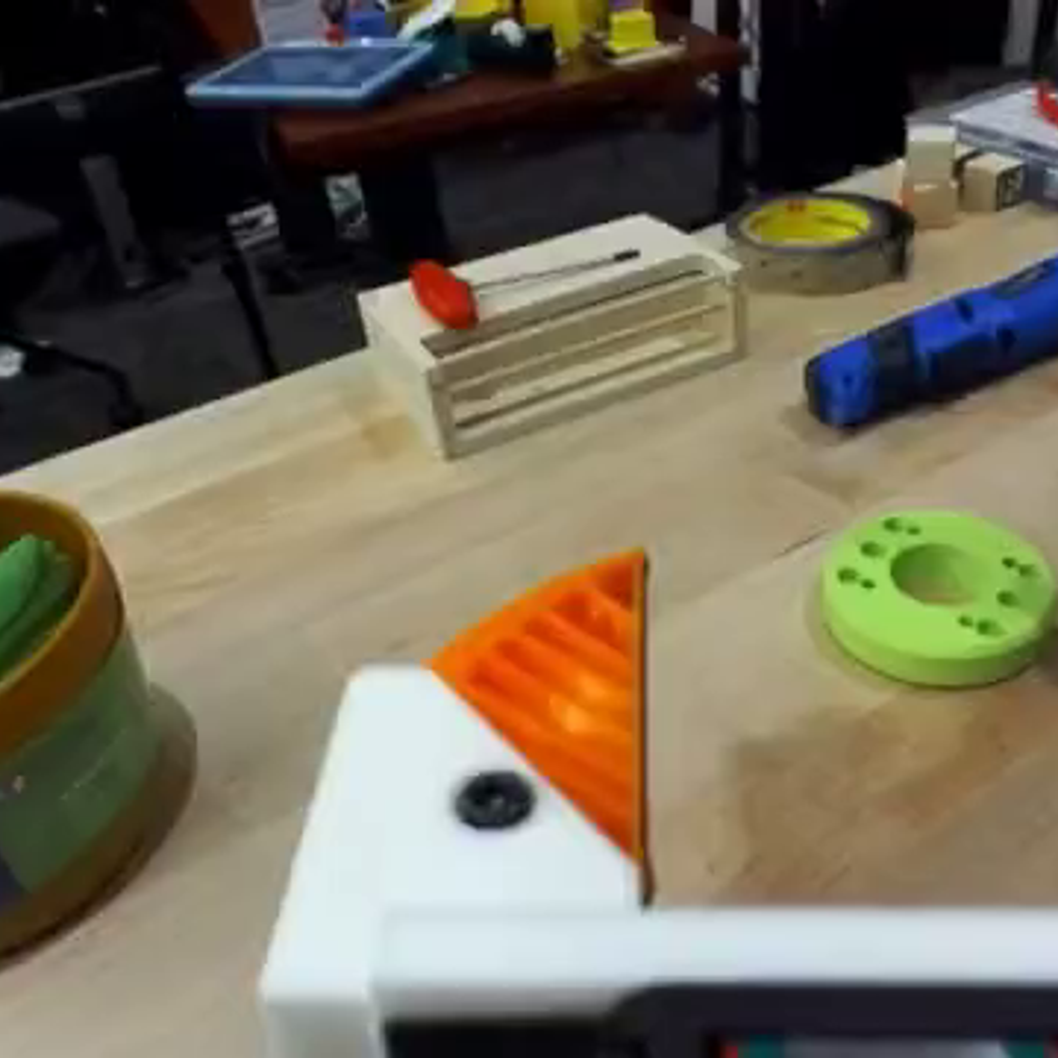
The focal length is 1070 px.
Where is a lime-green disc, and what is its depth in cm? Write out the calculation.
Position in the image: (941, 601)
Opposite edges: (824, 599), (1056, 599)
Size in the image = 1056 - 824 = 232 px
Real size: about 8.5 cm
Distance from the camera = focal length * real size / size in the image = 1070 * 8.5 / 232 = 39.2 cm
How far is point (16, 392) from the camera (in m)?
2.588
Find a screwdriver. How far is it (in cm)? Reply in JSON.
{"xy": [445, 292], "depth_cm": 54.9}
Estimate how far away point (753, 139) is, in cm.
290.7
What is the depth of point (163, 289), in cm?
301.2
